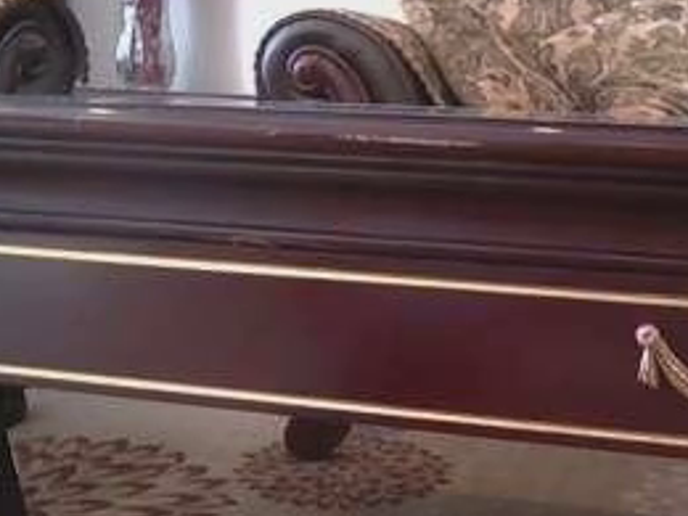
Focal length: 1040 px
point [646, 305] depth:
25 in
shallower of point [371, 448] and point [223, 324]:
point [223, 324]
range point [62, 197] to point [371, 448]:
35 in
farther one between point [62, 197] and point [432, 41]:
point [432, 41]
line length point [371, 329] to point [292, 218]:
4 in
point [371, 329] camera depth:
28 in
